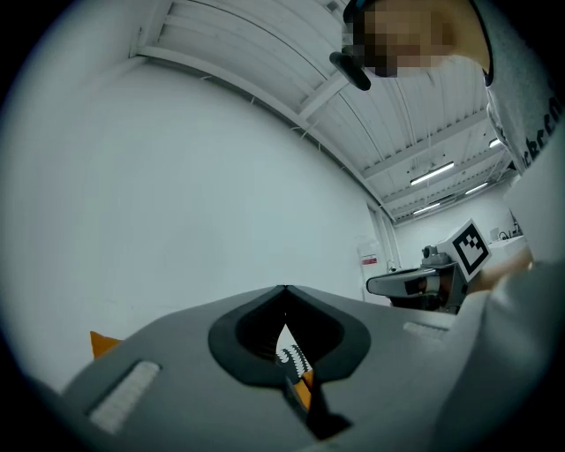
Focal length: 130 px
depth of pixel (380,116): 1.3 meters
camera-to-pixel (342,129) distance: 1.5 meters
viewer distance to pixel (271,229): 0.8 meters
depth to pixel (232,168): 0.7 meters
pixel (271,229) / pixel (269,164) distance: 0.5 meters
